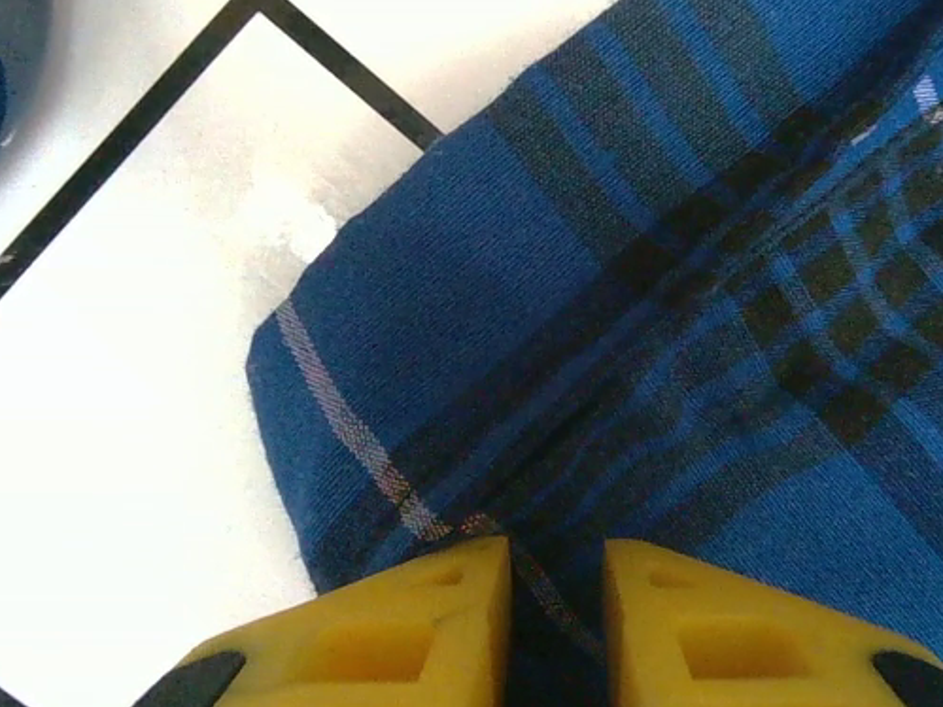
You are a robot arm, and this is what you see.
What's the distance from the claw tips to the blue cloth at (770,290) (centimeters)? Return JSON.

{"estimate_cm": 4.7}

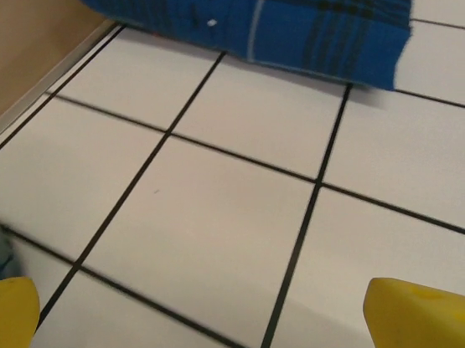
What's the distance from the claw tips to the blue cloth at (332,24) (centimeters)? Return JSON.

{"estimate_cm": 19.5}

